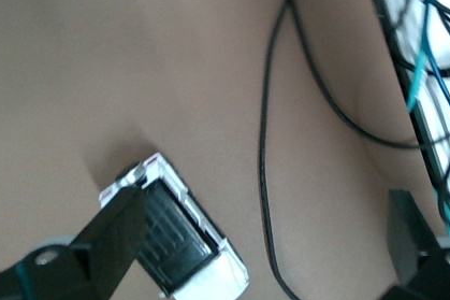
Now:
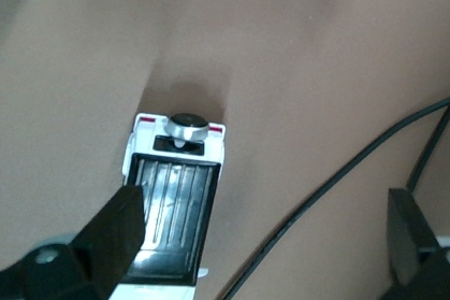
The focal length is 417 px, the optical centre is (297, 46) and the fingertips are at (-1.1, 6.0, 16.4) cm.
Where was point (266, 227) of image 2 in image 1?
[251, 183]
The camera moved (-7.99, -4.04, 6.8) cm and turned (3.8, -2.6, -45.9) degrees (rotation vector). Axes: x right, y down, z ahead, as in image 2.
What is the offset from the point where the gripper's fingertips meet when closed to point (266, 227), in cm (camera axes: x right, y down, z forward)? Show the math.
Match in image 1: (251, 183)
Lens distortion: small
With the camera's turn undone = (251, 183) rotated by (-3.8, 2.6, 45.9) degrees = (172, 141)
Shift in x = 172 - 266 = -94 px
Pixels from centre = 172 - 297 = -125 px
Depth = (focal length * move right - pixels from centre * move ahead) / shift = (417 * (-7.99) - (-125) * 6.8) / (-94) = (-3331.83 - (-850)) / (-94) = -2481.83 / (-94) = 26.4 cm
Right of the camera = (x - centre x) * depth / focal length = (266 - 297) * 26.4 / 417 = -2.0 cm
Down from the camera = (y - centre y) * depth / focal length = (227 - 46) * 26.4 / 417 = 11.5 cm
From the fingertips = (right, down, depth) - fingertips = (-2.0, 11.5, 26.4) - (-1.1, 6.0, 16.4) = (-0.9, 5.5, 10.0) cm
Between the fingers? no
